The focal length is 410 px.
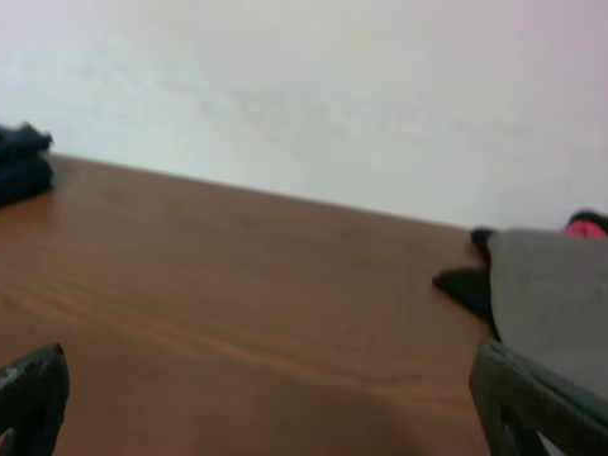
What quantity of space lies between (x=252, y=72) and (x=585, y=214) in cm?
49.1

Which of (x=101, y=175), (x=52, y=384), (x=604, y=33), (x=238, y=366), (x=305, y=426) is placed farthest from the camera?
(x=101, y=175)

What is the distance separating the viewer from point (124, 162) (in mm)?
651

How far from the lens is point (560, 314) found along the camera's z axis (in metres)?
0.407

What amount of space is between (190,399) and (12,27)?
0.627 metres

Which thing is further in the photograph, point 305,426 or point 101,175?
point 101,175

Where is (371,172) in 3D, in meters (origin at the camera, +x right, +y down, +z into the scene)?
(0.096, -0.079, 0.604)

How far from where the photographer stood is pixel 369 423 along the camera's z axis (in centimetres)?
30.1

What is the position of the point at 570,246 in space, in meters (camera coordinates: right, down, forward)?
(0.306, 0.021, 0.501)

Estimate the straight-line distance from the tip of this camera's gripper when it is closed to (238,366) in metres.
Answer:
0.247

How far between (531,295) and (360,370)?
0.207 meters

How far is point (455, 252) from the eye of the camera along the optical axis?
0.556 m

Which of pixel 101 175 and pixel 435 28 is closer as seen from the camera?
pixel 435 28

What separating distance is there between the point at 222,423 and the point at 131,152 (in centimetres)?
49.7

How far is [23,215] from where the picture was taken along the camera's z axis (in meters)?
0.470

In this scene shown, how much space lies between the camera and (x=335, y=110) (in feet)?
1.877

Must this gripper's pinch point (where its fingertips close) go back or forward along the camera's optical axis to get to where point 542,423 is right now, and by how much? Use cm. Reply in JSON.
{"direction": "back", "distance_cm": 2.0}

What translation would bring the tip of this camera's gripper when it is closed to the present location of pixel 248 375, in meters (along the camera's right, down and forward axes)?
(-0.034, 0.081, 0.225)

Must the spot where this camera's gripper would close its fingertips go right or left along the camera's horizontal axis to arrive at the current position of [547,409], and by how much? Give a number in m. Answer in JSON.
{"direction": "right", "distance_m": 0.051}

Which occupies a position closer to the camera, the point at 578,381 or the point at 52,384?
the point at 52,384

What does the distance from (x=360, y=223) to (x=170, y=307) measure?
30.5cm

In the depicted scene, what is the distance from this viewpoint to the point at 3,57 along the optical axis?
599mm

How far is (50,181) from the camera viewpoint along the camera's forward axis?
54.0cm

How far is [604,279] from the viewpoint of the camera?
1.475 ft

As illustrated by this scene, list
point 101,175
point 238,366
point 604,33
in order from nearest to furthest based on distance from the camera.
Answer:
point 238,366, point 604,33, point 101,175

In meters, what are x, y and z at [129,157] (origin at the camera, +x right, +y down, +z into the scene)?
(-0.284, -0.115, 0.646)

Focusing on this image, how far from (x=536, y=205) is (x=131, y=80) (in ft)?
1.991
